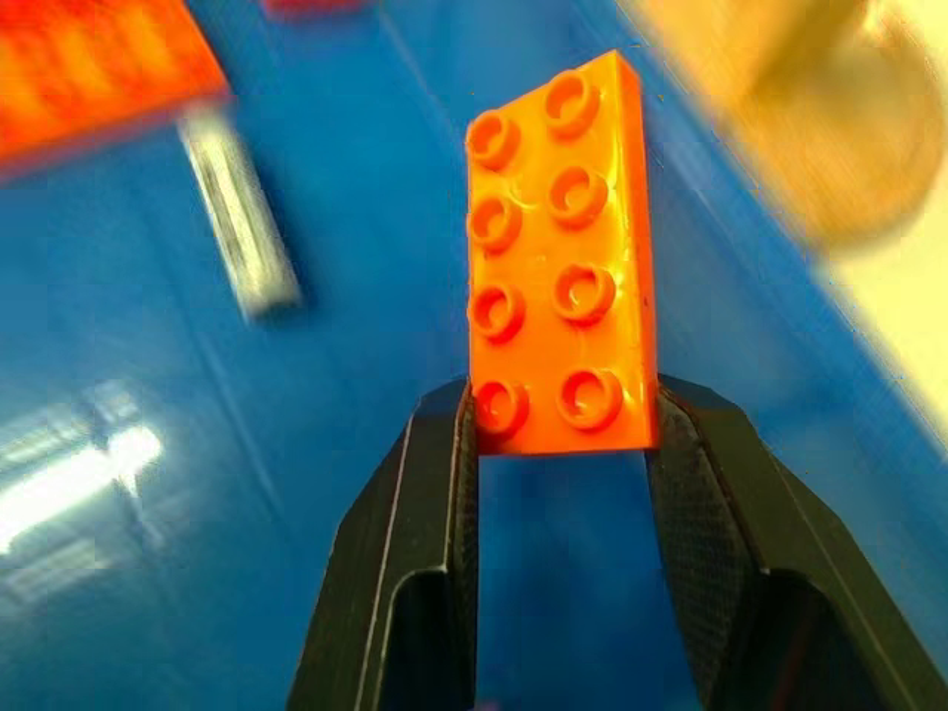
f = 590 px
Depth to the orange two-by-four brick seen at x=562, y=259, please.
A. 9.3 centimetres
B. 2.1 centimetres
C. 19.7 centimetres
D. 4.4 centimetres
A. 9.3 centimetres
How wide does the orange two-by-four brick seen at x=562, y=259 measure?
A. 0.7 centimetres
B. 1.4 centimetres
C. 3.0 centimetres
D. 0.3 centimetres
C. 3.0 centimetres
